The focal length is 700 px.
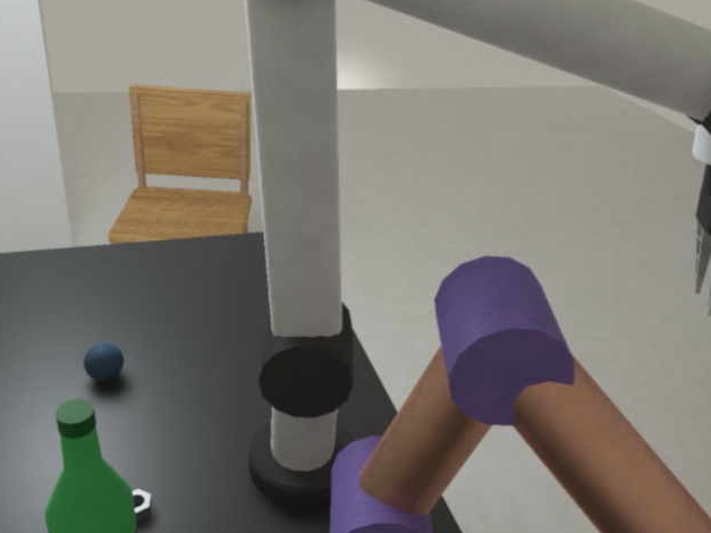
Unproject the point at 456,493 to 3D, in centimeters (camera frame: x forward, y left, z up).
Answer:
(208.2, -30.2, -68.0)

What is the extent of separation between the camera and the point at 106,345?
105.3cm

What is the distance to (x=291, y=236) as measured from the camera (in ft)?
2.37

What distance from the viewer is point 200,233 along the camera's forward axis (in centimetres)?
237.7

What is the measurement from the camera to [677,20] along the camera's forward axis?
0.65 metres

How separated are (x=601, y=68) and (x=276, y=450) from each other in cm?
59.9

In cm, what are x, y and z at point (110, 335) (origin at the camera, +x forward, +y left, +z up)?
(116.4, 40.5, -11.3)

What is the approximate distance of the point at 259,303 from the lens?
1.28m

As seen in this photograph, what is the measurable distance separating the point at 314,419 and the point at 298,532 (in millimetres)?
141

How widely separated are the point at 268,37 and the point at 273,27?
11 mm

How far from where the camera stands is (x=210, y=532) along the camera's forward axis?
85.3cm

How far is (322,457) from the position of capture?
2.955 feet

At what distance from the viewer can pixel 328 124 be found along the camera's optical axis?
678mm

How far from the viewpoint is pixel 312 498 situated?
88.6 cm

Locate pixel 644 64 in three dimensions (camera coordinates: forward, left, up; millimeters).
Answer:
(644, -272, 190)
